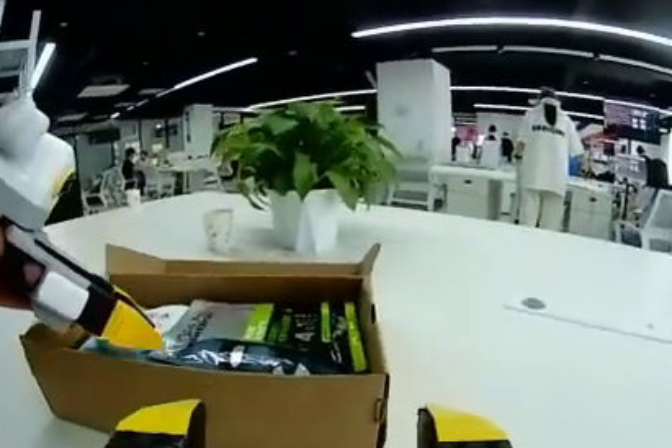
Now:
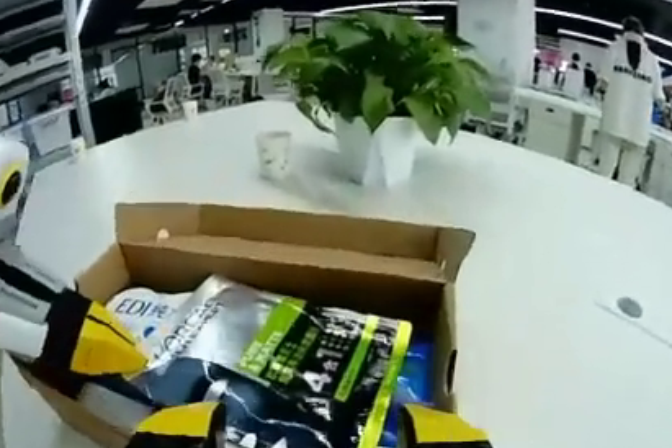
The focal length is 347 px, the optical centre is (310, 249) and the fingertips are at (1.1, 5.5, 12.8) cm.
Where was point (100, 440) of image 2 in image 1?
[96, 420]
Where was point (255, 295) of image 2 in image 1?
[232, 306]
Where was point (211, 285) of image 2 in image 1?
[198, 304]
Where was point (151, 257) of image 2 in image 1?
[138, 283]
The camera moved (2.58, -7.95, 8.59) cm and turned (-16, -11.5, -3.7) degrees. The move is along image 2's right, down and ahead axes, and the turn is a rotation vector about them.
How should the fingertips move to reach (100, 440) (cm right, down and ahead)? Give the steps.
Match in image 1: (96, 420)
Lens distortion: too large to triangulate
Estimated depth: about 19.0 cm
Right of the camera: about -15.3 cm
Down from the camera: about 14.0 cm
From the fingertips = (right, down, depth) - fingertips = (-15.3, 14.0, 19.0) - (1.1, 5.5, 12.8) = (-16.4, 8.5, 6.2) cm
Between the fingers? no
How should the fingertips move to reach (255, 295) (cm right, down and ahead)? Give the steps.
Match in image 1: (232, 306)
Lens distortion: small
With the camera's turn undone = (232, 306) rotated by (16, 11.5, 3.7) degrees = (303, 205)
Disparity in y = 205 - 295 = -90 px
Pixels from centre = 205 - 249 = -44 px
Depth = (focal length * move down - pixels from centre * move ahead) / disparity = (347 * (-7.95) - (-44) * 8.59) / (-90) = (-2758.65 - (-377.96)) / (-90) = -2380.69 / (-90) = 26.5 cm
Right of the camera = (x - centre x) * depth / focal length = (255 - 310) * 26.5 / 347 = -4.2 cm
Down from the camera = (y - centre y) * depth / focal length = (295 - 249) * 26.5 / 347 = 3.5 cm
From the fingertips = (right, down, depth) - fingertips = (-4.2, 3.5, 26.5) - (1.1, 5.5, 12.8) = (-5.3, -2.0, 13.7) cm
Between the fingers? no
